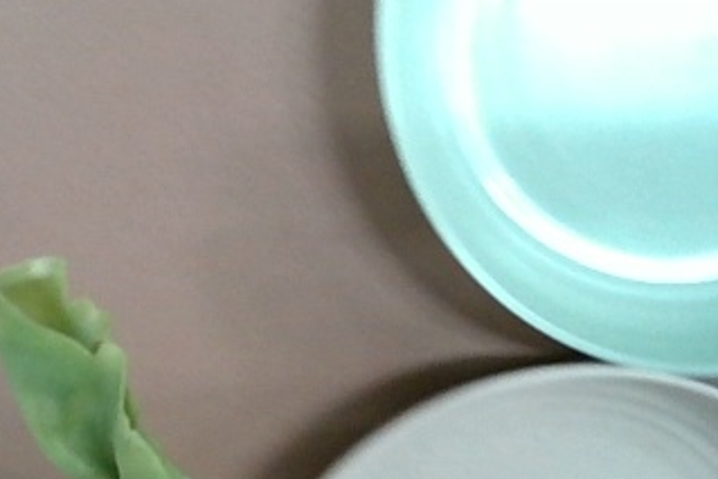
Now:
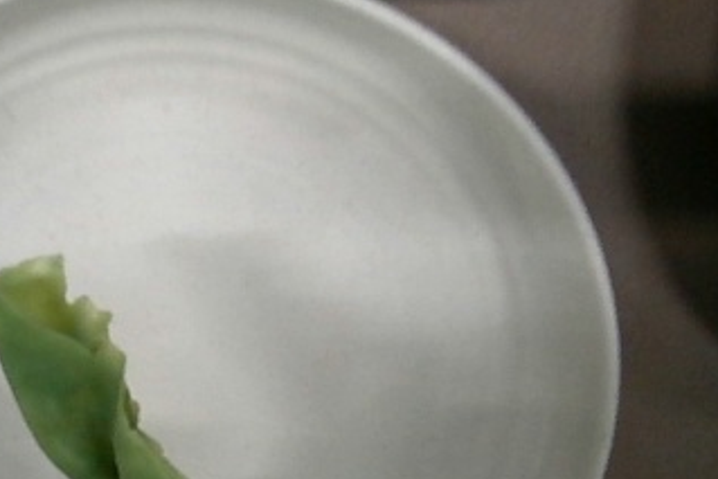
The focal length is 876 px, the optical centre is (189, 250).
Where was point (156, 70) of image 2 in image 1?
[539, 420]
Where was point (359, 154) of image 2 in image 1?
[678, 469]
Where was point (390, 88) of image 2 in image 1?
[708, 431]
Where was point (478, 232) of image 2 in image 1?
out of view
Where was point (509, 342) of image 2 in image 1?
out of view
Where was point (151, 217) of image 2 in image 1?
out of view
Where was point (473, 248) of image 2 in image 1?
out of view
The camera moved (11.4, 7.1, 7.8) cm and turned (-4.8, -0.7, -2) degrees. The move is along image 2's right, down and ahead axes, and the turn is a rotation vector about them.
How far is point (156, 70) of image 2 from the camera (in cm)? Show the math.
In image 1: (539, 420)
Lens distortion: small
With the camera's turn undone = (539, 420) rotated by (4.8, 0.7, 2) degrees = (542, 358)
Disparity in x = 542 − 156 = 386 px
Pixels from centre = 542 − 189 = 353 px
Depth = (focal length × move right − pixels from centre × move ahead) / disparity = (876 × 11.4 − 353 × 7.8) / 386 = (9986.4 − 2753.4) / 386 = 7233 / 386 = 18.7 cm
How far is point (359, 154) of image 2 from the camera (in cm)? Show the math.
In image 1: (678, 469)
Lens distortion: small
With the camera's turn undone = (678, 469) rotated by (4.8, 0.7, 2) degrees = (677, 410)
Disparity in x = 677 − 359 = 318 px
Pixels from centre = 677 − 189 = 488 px
Depth = (focal length × move right − pixels from centre × move ahead) / disparity = (876 × 11.4 − 488 × 7.8) / 318 = (9986.4 − 3806.4) / 318 = 6180 / 318 = 19.4 cm
